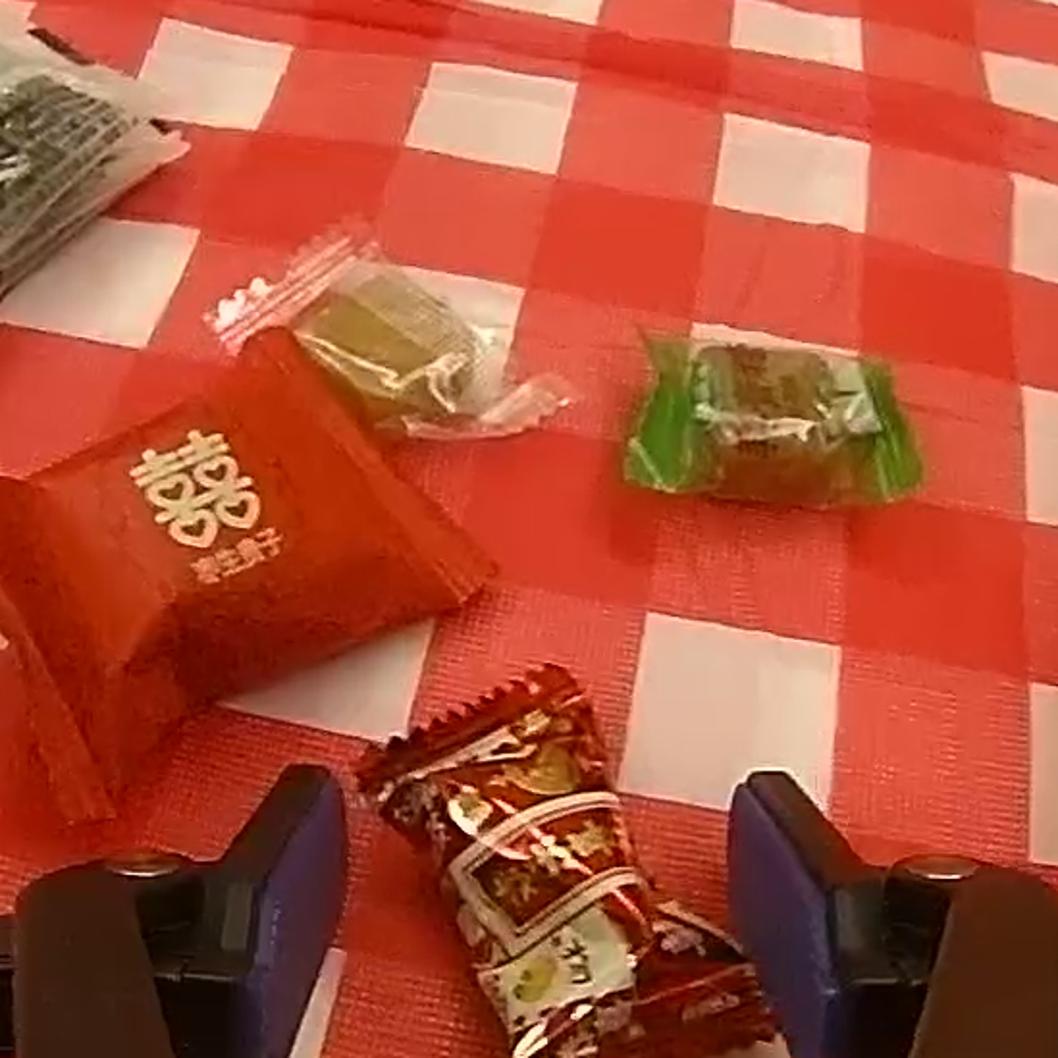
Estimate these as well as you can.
Which vertical direction in the frame gets the red pillow pack over to the dark red patterned candy?
Answer: down
Toward the green-wrapped sweet: must the dark red patterned candy shift left or right in the frame?
Answer: right
To end up at the red pillow pack, should the green-wrapped sweet be nudged left or right?
Answer: left
From what you can see on screen, is the dark red patterned candy up or down from the green-wrapped sweet?
Answer: down
